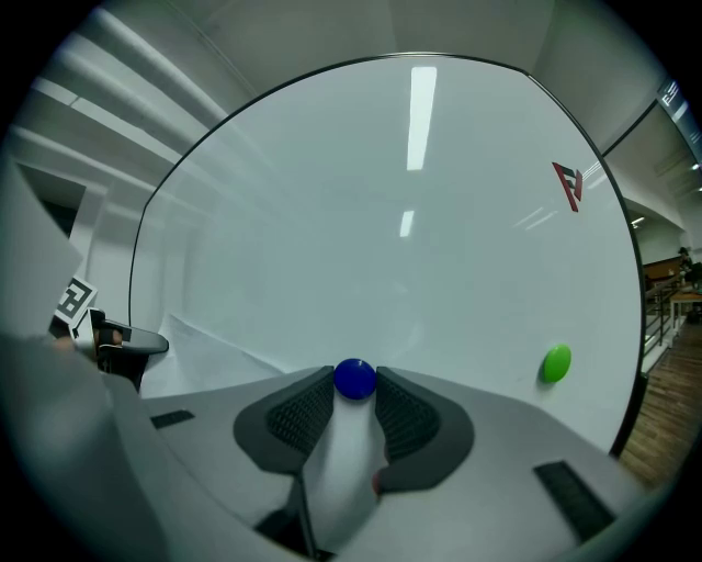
### How much distance separates the camera from the blue magnet seen at (354,378)?
~10.1 centimeters

### From this vantage point, how far off is the spot at (421,238)?
~10.4 centimeters

### which of the spot at (227,199) and the spot at (409,279) does the camera see from farther away
the spot at (227,199)

